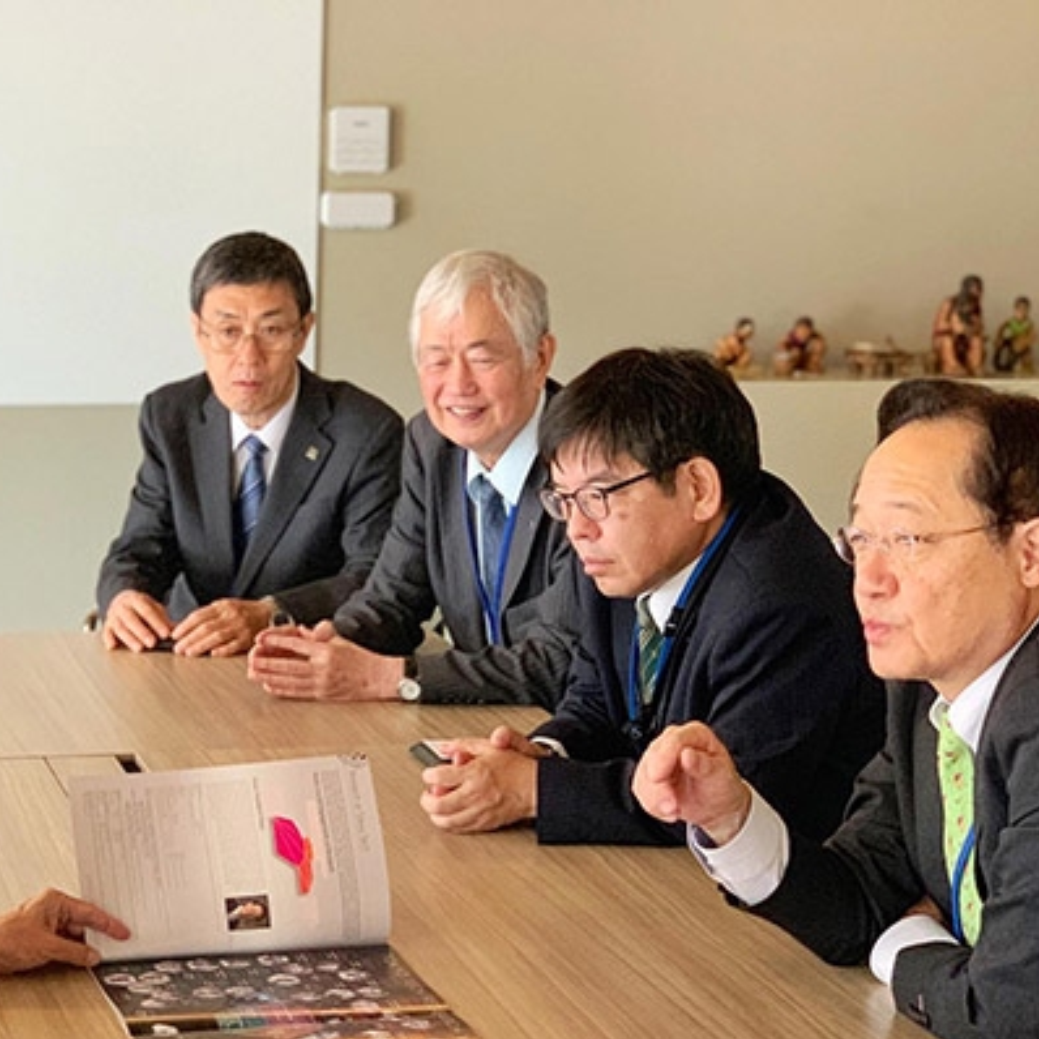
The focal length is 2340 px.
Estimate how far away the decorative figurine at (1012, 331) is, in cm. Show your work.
Endpoints: (1017, 295), (1011, 375)
Physical size ≈ 22.7 cm
Apparent size = √((1017 − 1011)² + (375 − 295)²) = 80 px
Depth = focal length × physical size / apparent size = 2340 × 22.7 / 80 = 664.0 cm
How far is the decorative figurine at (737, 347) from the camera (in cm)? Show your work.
Endpoints: (738, 317), (738, 371)
Physical size ≈ 14.9 cm
Apparent size = 371 − 317 = 54 px
Depth = focal length × physical size / apparent size = 2340 × 14.9 / 54 = 645.7 cm
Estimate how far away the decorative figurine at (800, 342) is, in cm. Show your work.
Endpoints: (801, 316), (801, 375)
Physical size ≈ 16.4 cm
Apparent size = 375 − 316 = 59 px
Depth = focal length × physical size / apparent size = 2340 × 16.4 / 59 = 650.4 cm
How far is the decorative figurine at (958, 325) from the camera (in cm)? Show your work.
Endpoints: (969, 274), (969, 378)
Physical size ≈ 29.2 cm
Apparent size = 378 − 274 = 104 px
Depth = focal length × physical size / apparent size = 2340 × 29.2 / 104 = 657.0 cm
